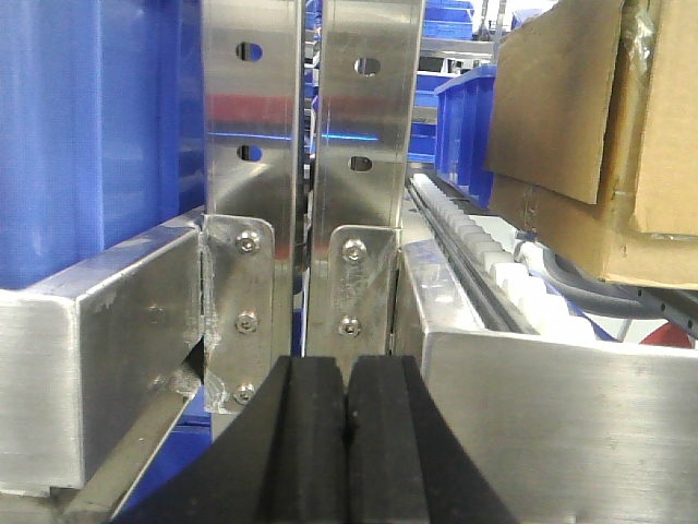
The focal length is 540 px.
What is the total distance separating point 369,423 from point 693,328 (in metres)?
0.483

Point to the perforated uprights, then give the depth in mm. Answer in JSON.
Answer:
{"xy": [360, 121], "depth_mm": 266}

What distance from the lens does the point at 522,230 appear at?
513 mm

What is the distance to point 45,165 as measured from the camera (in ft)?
0.662

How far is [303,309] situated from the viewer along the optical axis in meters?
0.314

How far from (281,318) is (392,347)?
2.50 inches

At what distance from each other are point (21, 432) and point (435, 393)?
0.133 meters

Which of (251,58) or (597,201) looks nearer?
(251,58)

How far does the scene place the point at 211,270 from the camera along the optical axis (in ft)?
0.951

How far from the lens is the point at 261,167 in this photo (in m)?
0.272

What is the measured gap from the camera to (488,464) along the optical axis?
174 mm

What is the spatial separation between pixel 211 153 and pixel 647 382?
0.210m

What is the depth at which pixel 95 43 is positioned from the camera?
0.211 m

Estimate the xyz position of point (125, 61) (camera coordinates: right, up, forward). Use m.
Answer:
(-0.094, 0.080, 0.243)

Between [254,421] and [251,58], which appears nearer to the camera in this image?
[254,421]

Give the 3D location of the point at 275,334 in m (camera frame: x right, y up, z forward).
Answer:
(-0.034, -0.054, 0.305)

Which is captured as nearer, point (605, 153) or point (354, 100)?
point (354, 100)

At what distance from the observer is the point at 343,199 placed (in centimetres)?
27.9
